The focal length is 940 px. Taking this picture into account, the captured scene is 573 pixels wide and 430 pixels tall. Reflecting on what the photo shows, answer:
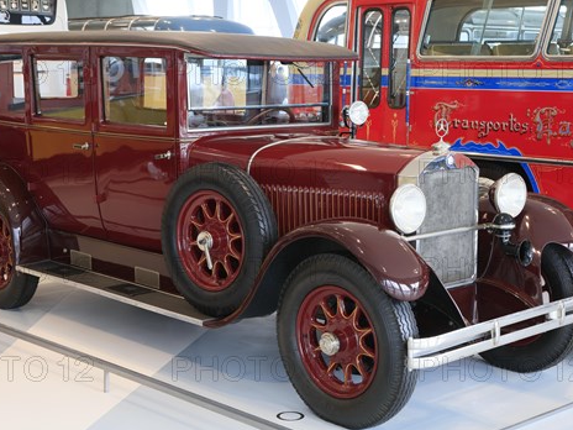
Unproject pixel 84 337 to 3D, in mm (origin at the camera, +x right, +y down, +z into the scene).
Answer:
(-1148, 699, 5351)

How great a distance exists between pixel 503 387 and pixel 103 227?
2.41m

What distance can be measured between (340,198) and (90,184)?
1.68 m

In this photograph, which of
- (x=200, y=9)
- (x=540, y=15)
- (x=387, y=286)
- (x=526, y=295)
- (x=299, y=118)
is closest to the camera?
(x=387, y=286)

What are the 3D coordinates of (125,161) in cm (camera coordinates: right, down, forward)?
(-89, -30, 516)

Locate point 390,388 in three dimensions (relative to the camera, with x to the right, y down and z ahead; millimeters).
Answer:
(424, 704, 3814)

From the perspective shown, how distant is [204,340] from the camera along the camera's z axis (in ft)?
17.4

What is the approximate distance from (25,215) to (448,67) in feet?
11.6

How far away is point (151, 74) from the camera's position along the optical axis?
198 inches

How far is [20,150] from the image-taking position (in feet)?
19.2

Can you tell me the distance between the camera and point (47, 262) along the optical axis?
224 inches

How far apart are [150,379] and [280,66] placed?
1936 millimetres

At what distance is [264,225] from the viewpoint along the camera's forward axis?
4377mm

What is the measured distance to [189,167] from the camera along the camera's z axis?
16.0 ft

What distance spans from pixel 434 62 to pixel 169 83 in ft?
10.7

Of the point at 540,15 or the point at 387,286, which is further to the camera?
the point at 540,15

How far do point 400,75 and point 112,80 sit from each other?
3279mm

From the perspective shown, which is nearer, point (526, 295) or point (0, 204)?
point (526, 295)

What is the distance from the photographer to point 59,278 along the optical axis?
5345 millimetres

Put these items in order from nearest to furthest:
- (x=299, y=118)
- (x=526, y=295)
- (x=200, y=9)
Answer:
(x=526, y=295), (x=299, y=118), (x=200, y=9)

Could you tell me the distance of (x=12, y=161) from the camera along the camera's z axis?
593 centimetres

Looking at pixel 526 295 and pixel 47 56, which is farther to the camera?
pixel 47 56

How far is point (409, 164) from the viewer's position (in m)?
4.30
